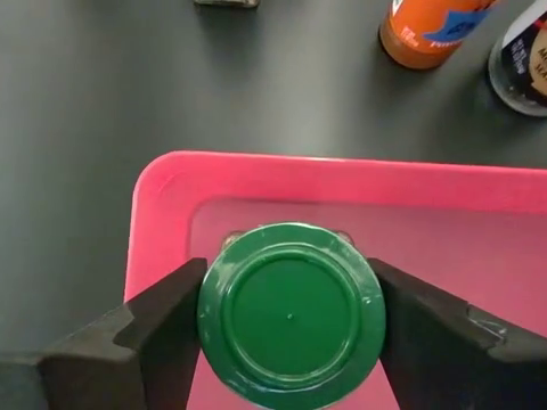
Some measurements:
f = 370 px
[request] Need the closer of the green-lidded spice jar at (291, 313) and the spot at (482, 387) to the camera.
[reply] spot at (482, 387)
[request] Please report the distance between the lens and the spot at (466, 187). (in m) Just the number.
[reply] 0.169
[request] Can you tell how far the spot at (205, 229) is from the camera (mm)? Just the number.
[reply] 210
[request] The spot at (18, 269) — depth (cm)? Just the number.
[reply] 20.8
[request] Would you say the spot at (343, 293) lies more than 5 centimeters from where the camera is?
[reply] Yes.
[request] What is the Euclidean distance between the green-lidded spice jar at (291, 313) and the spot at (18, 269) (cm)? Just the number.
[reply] 19.9
